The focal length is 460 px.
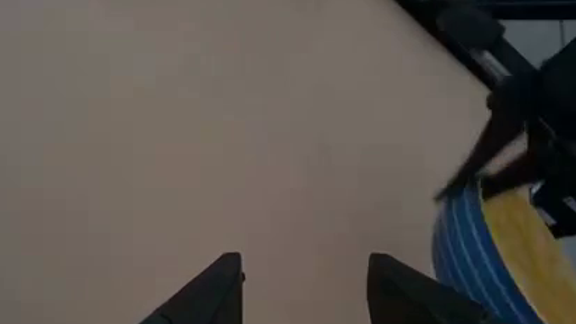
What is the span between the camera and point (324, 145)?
397 mm

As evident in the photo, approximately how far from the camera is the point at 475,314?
0.242 feet

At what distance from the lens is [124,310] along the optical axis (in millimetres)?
237

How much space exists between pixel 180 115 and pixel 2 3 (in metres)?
0.13

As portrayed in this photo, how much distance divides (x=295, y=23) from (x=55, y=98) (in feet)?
0.83

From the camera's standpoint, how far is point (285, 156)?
14.28 inches

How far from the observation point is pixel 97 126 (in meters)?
0.28

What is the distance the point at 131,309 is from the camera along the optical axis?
240 millimetres

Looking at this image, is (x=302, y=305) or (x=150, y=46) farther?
(x=150, y=46)

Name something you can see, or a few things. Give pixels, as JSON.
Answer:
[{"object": "blue-striped outer wall", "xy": [467, 262]}]

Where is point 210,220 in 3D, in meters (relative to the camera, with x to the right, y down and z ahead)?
(-0.051, 0.039, 0.296)

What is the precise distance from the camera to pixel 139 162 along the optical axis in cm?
28.6

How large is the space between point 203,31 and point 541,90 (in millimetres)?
248

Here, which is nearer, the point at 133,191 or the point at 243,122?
the point at 133,191

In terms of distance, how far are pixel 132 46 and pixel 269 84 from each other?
117 millimetres

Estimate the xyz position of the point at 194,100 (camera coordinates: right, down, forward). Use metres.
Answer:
(-0.069, -0.045, 0.336)

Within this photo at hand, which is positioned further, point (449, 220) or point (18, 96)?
point (449, 220)

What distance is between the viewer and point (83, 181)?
0.848 feet
